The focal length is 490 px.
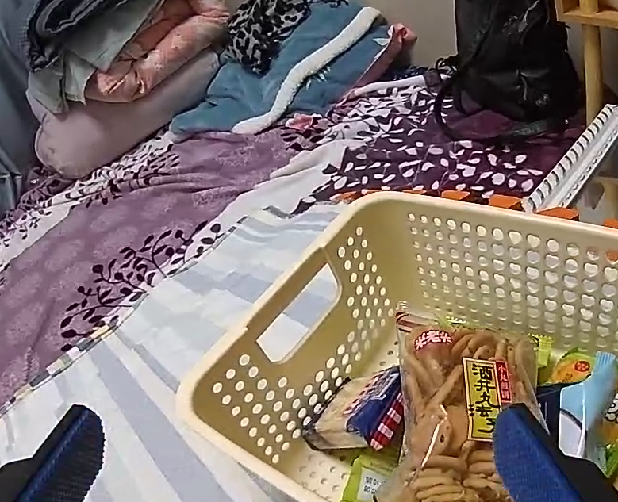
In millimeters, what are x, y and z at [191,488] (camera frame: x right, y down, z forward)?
(-82, 166, 307)

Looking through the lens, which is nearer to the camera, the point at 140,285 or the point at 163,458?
the point at 163,458

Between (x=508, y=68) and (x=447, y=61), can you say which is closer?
(x=508, y=68)

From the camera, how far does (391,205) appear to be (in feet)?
1.039

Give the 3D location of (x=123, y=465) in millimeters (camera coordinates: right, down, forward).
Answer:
(-150, 173, 348)

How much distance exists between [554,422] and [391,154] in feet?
2.102

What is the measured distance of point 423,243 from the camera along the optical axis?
321 millimetres

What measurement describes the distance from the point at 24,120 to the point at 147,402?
1.322 m

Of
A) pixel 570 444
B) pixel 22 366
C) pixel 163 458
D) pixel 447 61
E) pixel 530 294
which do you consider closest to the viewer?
pixel 570 444

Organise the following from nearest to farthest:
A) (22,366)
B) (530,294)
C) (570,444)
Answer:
(570,444)
(530,294)
(22,366)

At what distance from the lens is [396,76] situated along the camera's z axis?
112.6 centimetres

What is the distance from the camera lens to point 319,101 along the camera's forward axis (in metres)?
1.062

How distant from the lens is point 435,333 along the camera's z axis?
20.2 cm

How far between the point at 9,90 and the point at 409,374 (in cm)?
155.6

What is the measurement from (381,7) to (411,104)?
1.220ft

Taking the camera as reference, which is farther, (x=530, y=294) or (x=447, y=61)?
(x=447, y=61)

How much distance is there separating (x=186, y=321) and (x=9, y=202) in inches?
43.03

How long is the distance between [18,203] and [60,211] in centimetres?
29.9

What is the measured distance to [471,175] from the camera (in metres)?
0.689

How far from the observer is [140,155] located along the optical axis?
47.56 inches

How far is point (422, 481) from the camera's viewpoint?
0.166m

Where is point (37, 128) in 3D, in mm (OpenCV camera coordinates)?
(-872, -408, 1373)

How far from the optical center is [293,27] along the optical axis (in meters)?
1.127
